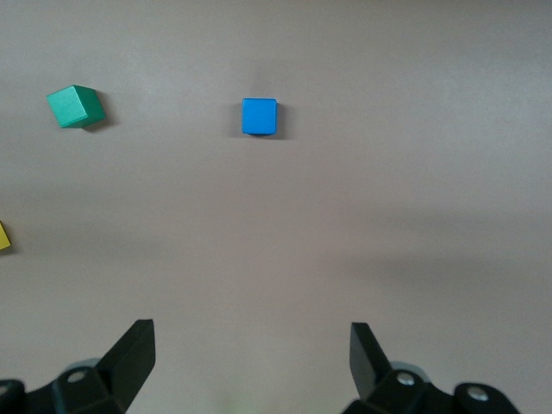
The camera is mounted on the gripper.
How far forward is the blue cube near (260, 111), measured from the fingertips along where the gripper points? Give it in m. Round it. Number only.
0.33
wrist camera: gripper needs up or down to point at the blue cube near (260, 111)?
up
